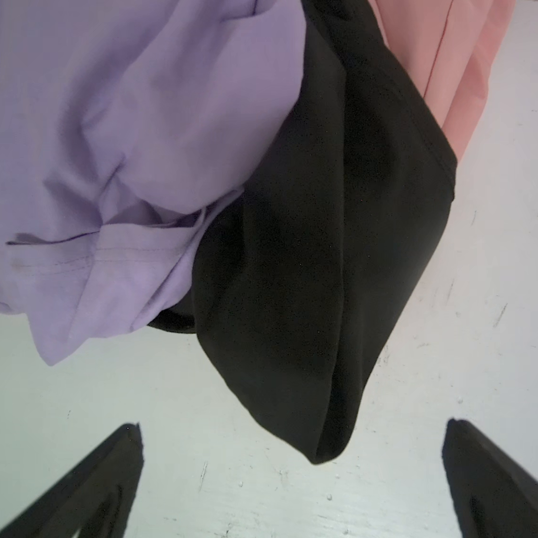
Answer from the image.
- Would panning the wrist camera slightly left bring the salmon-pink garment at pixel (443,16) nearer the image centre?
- No.
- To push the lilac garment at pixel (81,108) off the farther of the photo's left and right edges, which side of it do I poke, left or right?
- Left.
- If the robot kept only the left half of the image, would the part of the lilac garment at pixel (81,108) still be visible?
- Yes.
